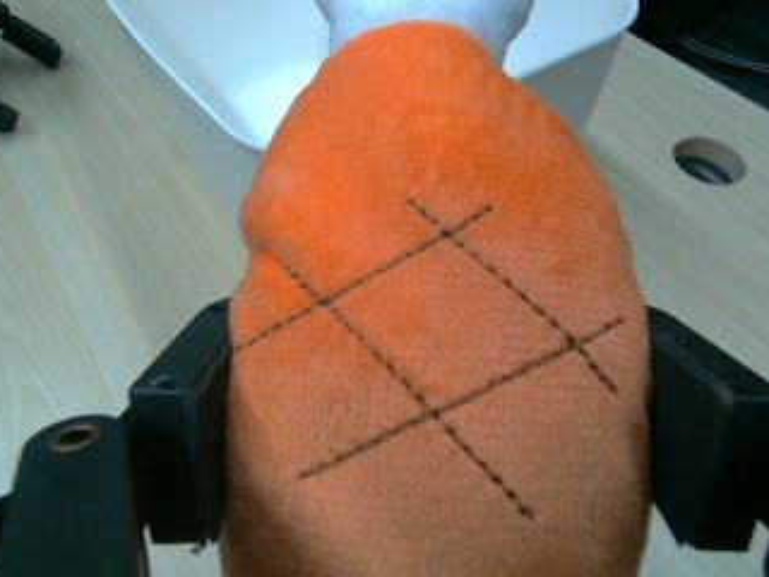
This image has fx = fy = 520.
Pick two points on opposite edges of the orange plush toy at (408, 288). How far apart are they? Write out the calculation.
True size ≈ 6.1 cm
Edges: (239, 288), (638, 288)
Size in pixels = 638 − 239 = 399 px
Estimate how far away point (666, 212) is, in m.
0.348
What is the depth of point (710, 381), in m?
0.068
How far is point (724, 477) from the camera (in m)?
0.067
